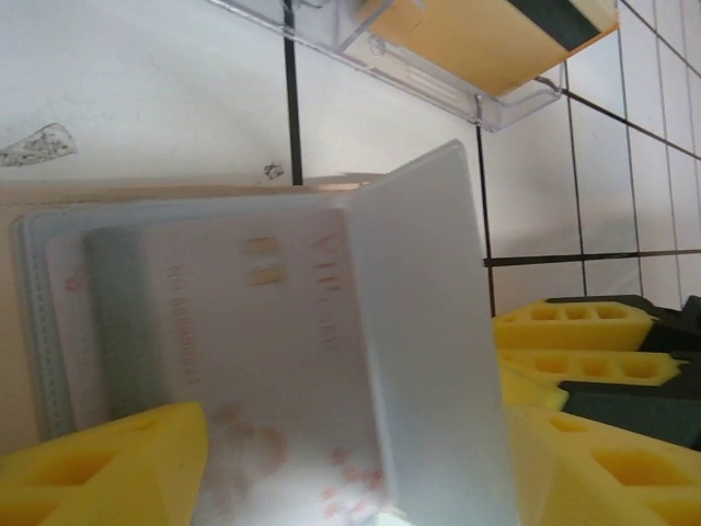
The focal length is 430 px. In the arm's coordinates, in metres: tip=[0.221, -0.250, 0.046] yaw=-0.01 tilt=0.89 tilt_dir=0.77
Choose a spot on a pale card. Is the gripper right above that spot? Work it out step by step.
Pale card: at (252, 361)
Going straight down, the gripper lands at: (286, 404)
Error right in the picture ~ -0.010 m
Error up in the picture ~ 0.012 m
Picture right, in the arm's axes = (cos(yaw), sin(yaw)) = (cos(-0.01), sin(-0.01)) = (1.000, -0.010)
Picture up, in the arm's axes = (-sin(yaw), cos(yaw)) = (0.010, 1.000)
Move = error right * picture right + error up * picture up = -0.010 * (1.000, -0.010) + 0.012 * (0.010, 1.000) = (-0.010, 0.012) m
Target = tip + move = (0.221, -0.250) + (-0.010, 0.012) = (0.211, -0.238) m
Length of the move = sqrt((-0.010)**2 + 0.012**2) = 0.016 m
Lined up (within 0.02 m)? 0.016 < 0.02, so yes
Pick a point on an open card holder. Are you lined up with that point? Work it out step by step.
Open card holder: at (33, 330)
Going straight down, the gripper lands at: (286, 404)
Error right in the picture ~ -0.055 m
Error up in the picture ~ 0.020 m
Picture right, in the arm's axes = (cos(yaw), sin(yaw)) = (cos(-0.01), sin(-0.01)) = (1.000, -0.010)
Picture up, in the arm's axes = (-sin(yaw), cos(yaw)) = (0.010, 1.000)
Move = error right * picture right + error up * picture up = -0.055 * (1.000, -0.010) + 0.020 * (0.010, 1.000) = (-0.055, 0.021) m
Target = tip + move = (0.221, -0.250) + (-0.055, 0.021) = (0.166, -0.229) m
Length of the move = sqrt((-0.055)**2 + 0.021**2) = 0.059 m
Lined up (within 0.02 m)? 0.059 >= 0.02, so no
